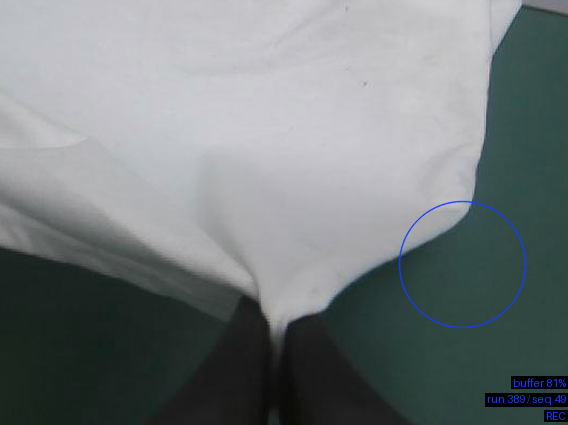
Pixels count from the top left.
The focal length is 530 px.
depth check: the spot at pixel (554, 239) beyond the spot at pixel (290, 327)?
Yep
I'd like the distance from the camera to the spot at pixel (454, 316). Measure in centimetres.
~31.8 cm
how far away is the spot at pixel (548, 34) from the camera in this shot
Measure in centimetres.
~35.5 cm
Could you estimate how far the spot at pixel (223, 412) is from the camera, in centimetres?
~7.5 cm
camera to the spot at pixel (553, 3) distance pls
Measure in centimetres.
~35.7 cm
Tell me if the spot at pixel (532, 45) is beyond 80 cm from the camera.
Nope
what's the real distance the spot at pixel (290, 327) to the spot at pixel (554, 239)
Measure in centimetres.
~27.4 cm
